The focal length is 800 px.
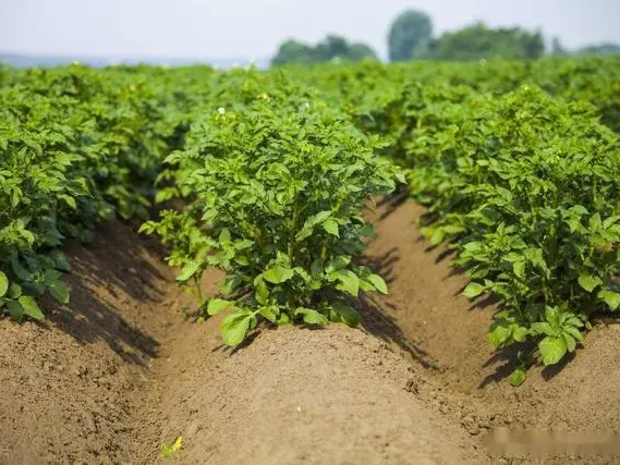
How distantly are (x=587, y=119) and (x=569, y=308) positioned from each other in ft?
6.15

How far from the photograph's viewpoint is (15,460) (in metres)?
4.20

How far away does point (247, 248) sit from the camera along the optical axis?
5.28 m

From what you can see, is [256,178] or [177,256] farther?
[177,256]

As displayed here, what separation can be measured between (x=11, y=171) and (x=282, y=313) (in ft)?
6.54

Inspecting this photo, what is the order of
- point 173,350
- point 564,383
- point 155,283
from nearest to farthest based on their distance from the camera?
point 564,383 → point 173,350 → point 155,283

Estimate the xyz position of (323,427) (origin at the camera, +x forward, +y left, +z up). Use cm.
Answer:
(401, -7, -97)

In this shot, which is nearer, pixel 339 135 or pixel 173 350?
pixel 339 135

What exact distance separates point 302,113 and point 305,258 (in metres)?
1.27

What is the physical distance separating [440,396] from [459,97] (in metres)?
4.71

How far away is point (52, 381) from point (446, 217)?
388cm

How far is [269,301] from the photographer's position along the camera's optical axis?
17.3 ft

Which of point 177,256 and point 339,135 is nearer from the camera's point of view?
point 339,135

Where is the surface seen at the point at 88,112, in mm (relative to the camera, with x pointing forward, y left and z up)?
(7706, 2136, 1158)

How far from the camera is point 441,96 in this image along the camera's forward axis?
8969mm

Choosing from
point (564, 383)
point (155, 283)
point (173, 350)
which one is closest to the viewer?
point (564, 383)

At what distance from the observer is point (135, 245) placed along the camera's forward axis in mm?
8207

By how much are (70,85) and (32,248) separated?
3.89 m

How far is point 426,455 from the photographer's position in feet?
12.5

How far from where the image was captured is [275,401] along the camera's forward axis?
14.3ft

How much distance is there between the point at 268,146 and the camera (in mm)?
5500

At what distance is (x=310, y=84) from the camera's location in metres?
13.2

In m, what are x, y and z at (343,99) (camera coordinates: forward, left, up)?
(9.66, -0.41, 1.60)
